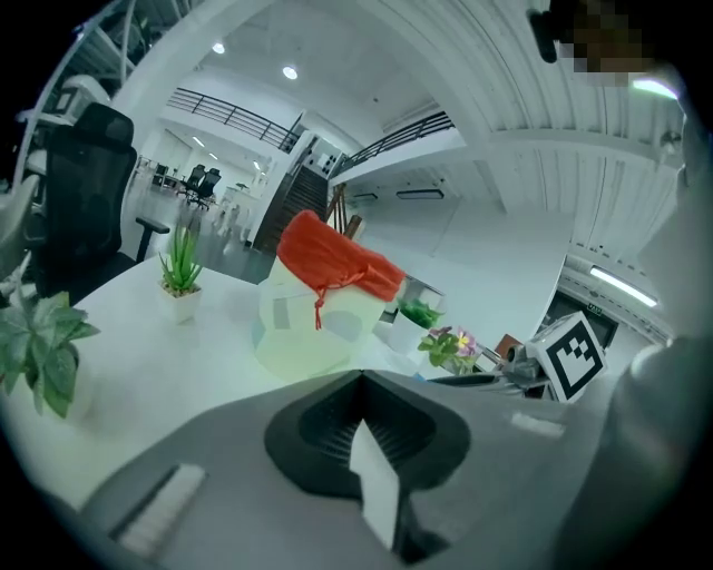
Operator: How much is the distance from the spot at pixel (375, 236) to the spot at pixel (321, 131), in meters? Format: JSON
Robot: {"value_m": 4.20}
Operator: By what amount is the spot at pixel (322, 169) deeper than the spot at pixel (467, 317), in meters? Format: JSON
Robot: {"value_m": 2.98}
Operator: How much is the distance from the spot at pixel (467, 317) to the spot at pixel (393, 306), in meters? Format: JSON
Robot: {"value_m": 1.14}
